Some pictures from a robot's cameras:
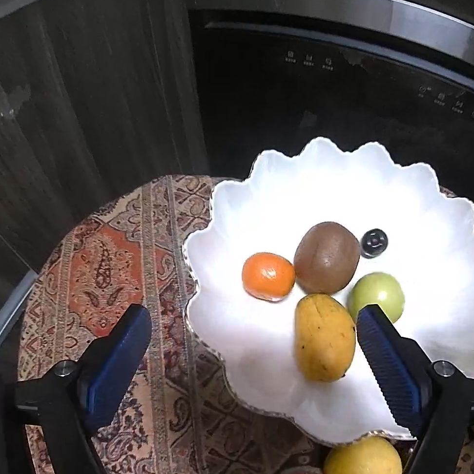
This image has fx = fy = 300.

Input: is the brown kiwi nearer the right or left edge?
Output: Right.
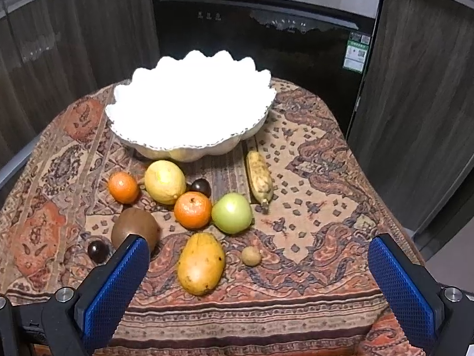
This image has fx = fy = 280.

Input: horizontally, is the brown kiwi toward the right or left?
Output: Left.
